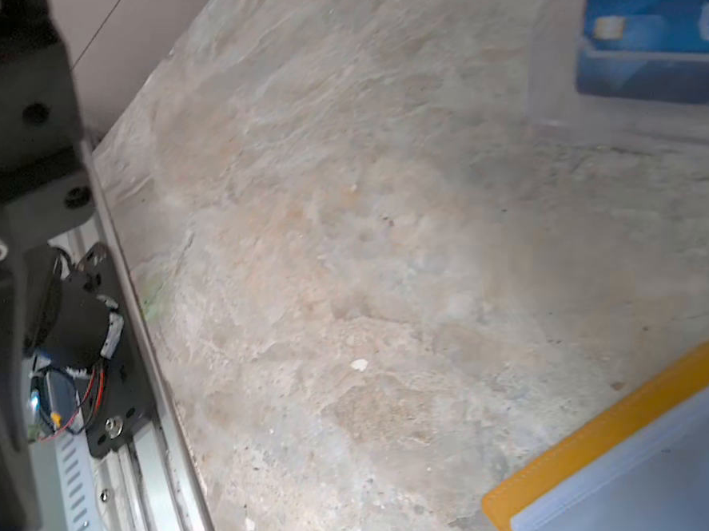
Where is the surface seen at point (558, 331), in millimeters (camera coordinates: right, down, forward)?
(87, 32, 281)

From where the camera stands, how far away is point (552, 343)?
279 millimetres

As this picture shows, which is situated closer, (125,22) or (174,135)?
(174,135)

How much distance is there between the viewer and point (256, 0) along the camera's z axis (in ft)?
1.722

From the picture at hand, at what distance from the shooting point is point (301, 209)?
392 millimetres

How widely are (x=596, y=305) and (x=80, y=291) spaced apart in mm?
346

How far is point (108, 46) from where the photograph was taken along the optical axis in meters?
0.603

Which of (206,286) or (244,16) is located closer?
(206,286)

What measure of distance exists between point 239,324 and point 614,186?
0.710 ft

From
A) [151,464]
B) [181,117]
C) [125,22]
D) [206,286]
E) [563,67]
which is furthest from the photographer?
[125,22]

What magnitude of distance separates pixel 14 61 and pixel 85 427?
35.1 centimetres

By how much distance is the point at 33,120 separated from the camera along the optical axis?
119 millimetres

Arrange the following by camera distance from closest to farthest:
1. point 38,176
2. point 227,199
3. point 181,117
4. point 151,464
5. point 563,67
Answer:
point 38,176 < point 563,67 < point 151,464 < point 227,199 < point 181,117

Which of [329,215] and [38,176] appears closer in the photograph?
[38,176]

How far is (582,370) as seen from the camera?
10.60 inches

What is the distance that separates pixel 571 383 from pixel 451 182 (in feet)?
0.414

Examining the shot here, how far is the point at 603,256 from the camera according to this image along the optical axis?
28.8 centimetres

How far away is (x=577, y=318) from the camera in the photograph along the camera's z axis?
0.920ft

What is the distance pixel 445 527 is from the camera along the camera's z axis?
25.9 cm

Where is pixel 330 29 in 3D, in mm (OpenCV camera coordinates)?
(-26, -162, 455)

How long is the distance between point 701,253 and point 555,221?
56 millimetres

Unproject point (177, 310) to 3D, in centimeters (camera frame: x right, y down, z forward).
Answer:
(-14.0, 3.2, 41.1)

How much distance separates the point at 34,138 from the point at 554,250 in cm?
24.4
